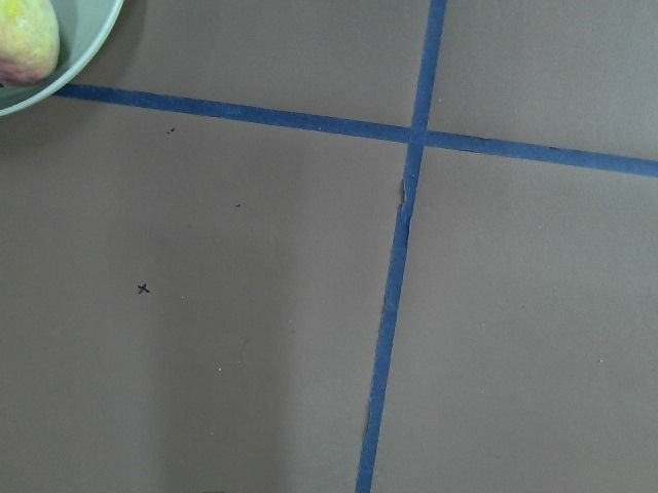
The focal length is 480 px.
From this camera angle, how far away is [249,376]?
324mm

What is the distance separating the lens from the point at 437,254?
1.034 feet

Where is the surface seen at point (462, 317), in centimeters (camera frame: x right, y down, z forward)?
(8.8, 4.9, 31.8)

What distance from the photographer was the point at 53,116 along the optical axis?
0.31m

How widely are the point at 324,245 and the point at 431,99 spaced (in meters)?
0.12

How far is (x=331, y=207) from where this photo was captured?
31.4cm

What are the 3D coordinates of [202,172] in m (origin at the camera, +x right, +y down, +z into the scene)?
(-0.085, -0.048, 0.314)

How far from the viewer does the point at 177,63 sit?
30.9 centimetres

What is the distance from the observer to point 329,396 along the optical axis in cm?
32.4

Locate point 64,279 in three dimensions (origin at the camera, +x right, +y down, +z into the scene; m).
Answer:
(-0.180, 0.024, 0.321)

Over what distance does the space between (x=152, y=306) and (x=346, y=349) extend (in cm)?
13.5

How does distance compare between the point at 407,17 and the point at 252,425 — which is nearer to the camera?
the point at 407,17

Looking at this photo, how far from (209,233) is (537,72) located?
238 millimetres

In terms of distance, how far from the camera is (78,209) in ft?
1.04

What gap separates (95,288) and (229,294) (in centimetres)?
9.1

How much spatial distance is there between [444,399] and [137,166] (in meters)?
0.26

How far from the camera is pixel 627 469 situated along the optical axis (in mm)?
324

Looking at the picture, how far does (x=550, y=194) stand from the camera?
311 millimetres

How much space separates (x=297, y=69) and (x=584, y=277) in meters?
0.23
